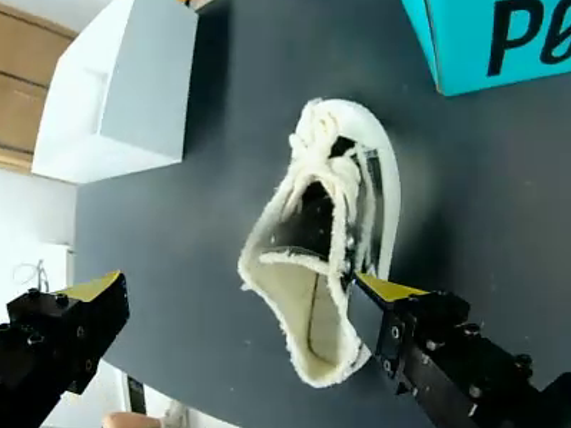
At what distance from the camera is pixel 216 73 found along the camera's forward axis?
40.8 cm

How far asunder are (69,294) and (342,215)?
0.169m

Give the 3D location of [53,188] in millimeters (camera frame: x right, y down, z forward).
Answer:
(-1144, -91, 1179)

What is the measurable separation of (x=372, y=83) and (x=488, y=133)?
13.4 cm

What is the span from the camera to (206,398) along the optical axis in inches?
14.15

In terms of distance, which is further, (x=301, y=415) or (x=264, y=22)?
(x=264, y=22)

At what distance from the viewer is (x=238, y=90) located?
1.257ft

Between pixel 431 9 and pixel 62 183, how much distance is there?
1.623m

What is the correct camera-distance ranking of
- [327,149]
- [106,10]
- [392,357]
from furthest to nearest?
[106,10]
[327,149]
[392,357]

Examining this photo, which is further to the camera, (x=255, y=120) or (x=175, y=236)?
(x=175, y=236)

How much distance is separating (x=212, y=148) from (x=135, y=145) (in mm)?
106

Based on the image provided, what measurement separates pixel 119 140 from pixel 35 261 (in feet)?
4.273

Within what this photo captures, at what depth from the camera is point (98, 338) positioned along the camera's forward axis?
80 mm

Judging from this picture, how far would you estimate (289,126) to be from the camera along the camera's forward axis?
338mm

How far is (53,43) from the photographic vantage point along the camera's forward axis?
1010 millimetres

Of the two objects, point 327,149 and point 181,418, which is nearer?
point 327,149

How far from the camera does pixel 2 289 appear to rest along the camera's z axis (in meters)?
0.924

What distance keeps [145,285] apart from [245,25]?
1.455 feet

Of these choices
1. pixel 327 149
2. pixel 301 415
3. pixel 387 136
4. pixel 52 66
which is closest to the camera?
pixel 327 149

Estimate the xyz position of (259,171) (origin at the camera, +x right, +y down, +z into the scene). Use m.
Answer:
(-0.030, -0.051, 0.354)

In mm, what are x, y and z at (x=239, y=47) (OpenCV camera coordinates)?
(-62, -242, 391)

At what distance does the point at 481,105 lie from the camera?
0.233 metres

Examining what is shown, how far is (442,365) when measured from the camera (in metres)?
0.059
